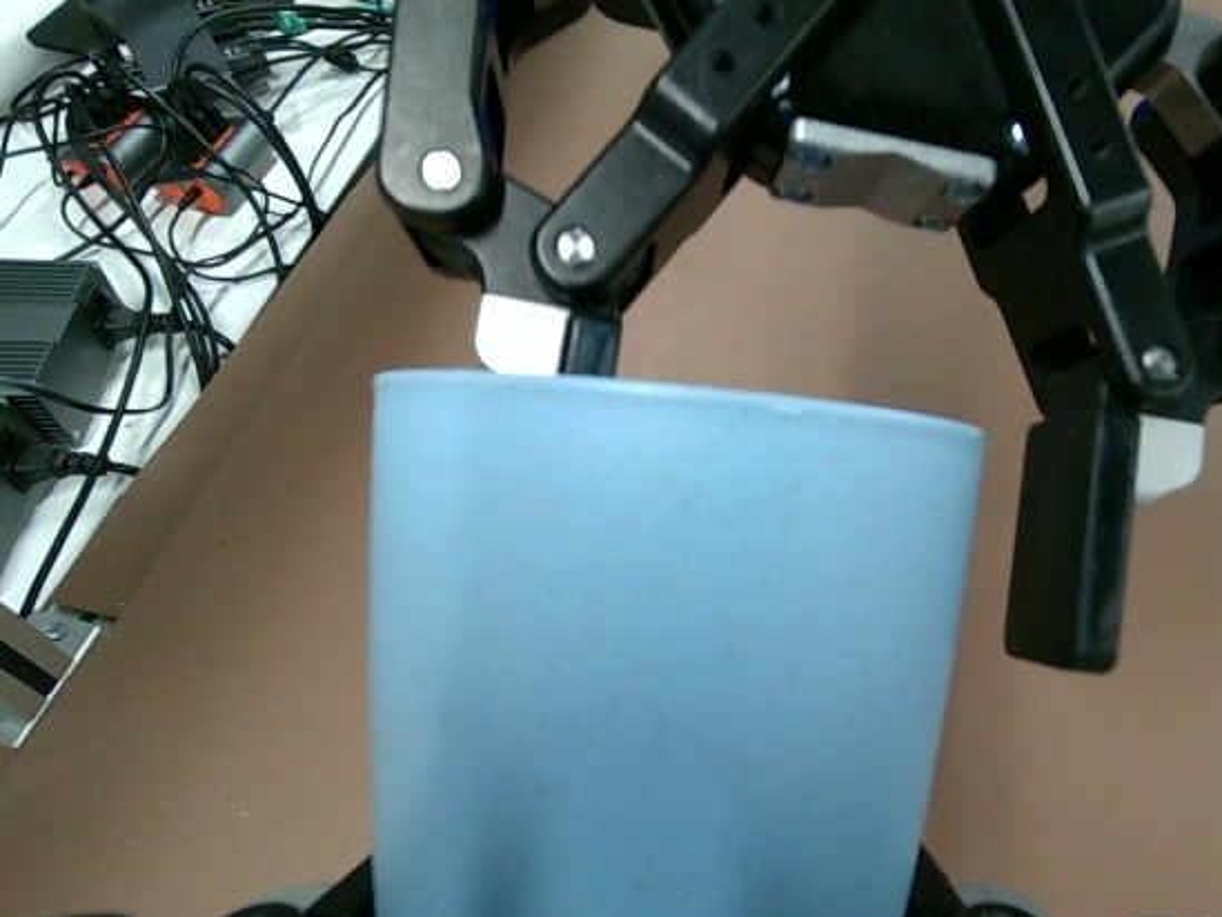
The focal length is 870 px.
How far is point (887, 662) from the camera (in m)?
0.085
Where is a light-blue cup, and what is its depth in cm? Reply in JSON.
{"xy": [664, 604], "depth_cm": 7.5}
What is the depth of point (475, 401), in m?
0.076
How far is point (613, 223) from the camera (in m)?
0.117
